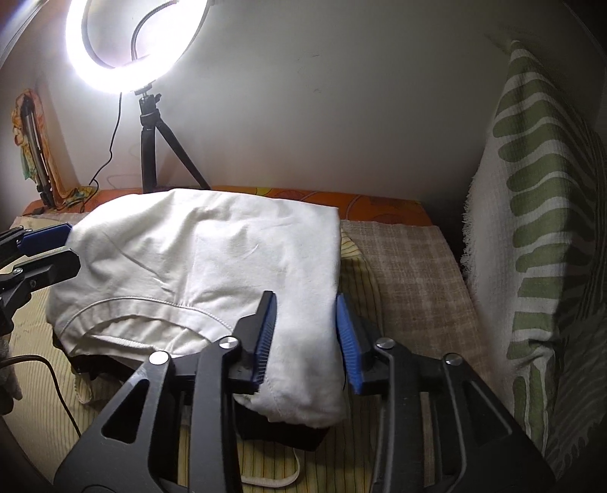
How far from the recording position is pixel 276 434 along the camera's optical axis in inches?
4.95

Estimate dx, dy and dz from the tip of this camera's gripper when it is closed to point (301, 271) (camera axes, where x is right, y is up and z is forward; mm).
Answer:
(-3, 14, 27)

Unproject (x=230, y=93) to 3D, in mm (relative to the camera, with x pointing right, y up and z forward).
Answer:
(-111, 217, 285)

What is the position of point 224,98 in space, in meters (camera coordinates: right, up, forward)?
(-0.121, 0.211, 0.289)

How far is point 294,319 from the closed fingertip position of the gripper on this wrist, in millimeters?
16

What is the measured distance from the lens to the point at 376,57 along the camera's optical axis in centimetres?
24.2

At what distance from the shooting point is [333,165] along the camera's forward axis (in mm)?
382

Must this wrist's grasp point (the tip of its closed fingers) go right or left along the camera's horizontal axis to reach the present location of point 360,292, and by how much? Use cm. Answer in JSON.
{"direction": "right", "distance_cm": 6.6}

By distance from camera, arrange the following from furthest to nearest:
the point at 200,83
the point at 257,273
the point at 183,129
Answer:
the point at 183,129
the point at 200,83
the point at 257,273

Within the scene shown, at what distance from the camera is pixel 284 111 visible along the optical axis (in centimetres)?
31.2

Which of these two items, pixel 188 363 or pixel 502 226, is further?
pixel 502 226

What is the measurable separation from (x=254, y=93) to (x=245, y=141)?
0.084m

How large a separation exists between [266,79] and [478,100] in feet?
1.149

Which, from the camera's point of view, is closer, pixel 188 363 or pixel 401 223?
pixel 188 363

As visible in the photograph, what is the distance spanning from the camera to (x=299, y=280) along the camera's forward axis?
152mm

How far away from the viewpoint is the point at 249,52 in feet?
0.788

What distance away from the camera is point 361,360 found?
71 millimetres

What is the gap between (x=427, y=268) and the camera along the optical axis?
307 mm

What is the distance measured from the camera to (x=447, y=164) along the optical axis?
35.6cm

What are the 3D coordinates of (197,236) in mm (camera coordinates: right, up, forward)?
(-93, 3, 188)

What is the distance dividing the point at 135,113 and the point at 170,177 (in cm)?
14.5

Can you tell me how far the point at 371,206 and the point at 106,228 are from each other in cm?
39.5

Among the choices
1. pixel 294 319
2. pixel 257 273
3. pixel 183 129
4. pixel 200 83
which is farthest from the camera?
pixel 183 129

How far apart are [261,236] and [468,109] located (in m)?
0.390

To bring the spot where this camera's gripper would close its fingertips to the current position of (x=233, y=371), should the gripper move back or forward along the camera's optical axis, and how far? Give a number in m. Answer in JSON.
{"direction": "back", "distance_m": 0.061}

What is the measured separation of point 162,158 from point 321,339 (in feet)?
1.281
